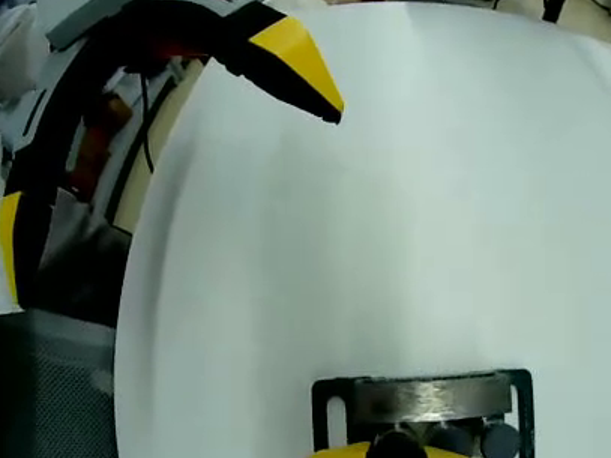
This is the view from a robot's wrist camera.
Need depth of pixel column 376, row 401 from the camera.
=> Approx. 128 mm.
Out of pixel column 165, row 165 and pixel column 389, row 182, which one is the farther away?
=> Pixel column 165, row 165.
Measure how far pixel column 550, row 122 and pixel column 270, row 54 are from each other.
=> Approx. 275 mm.
If I'm looking through this camera, how far away is pixel column 284, row 275?
=> Approx. 216 mm.
Am I right that pixel column 270, row 54 is closer to the camera than pixel column 550, row 122, or not? Yes or no?
=> Yes.
Give me the range from the camera to pixel column 542, row 425.
=> Approx. 127 mm.
